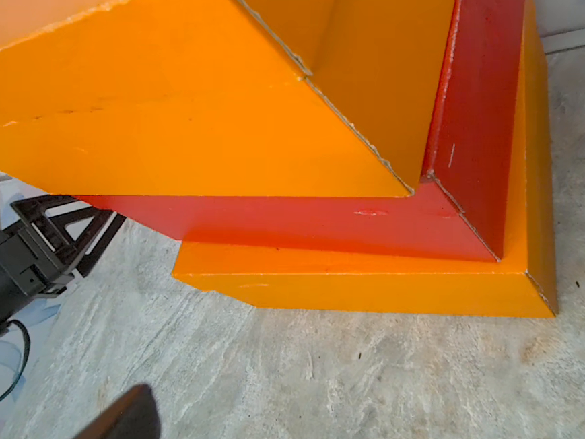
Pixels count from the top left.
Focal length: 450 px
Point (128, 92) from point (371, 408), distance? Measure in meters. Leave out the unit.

0.339

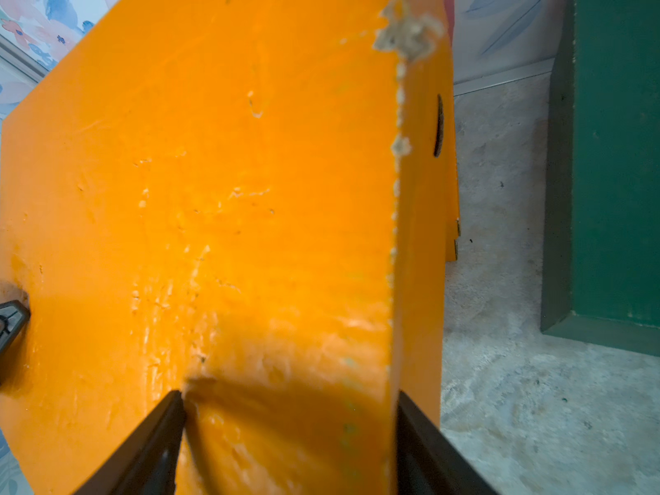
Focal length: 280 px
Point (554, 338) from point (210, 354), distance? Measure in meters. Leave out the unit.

0.361

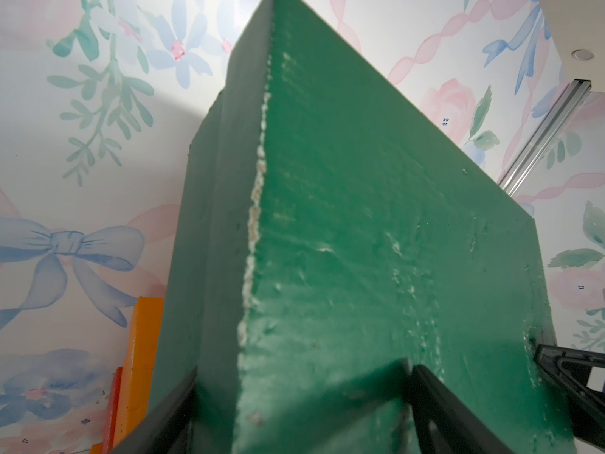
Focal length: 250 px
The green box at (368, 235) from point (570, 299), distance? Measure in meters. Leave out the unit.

0.707

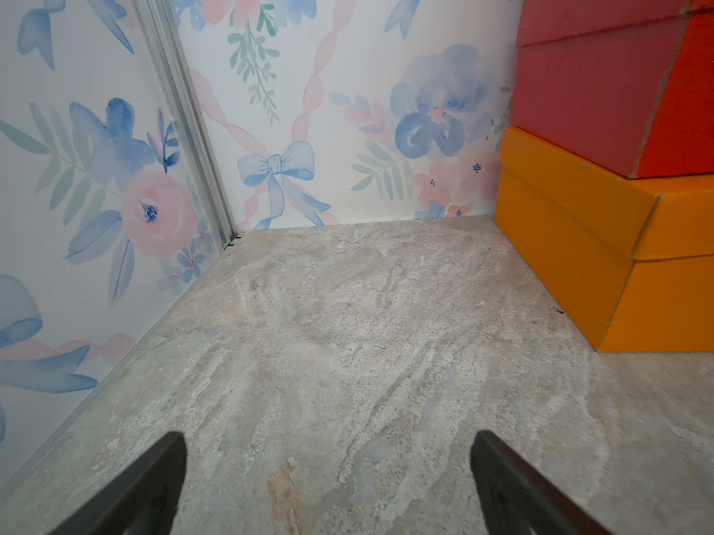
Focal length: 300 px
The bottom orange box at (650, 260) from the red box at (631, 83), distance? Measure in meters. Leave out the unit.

0.102

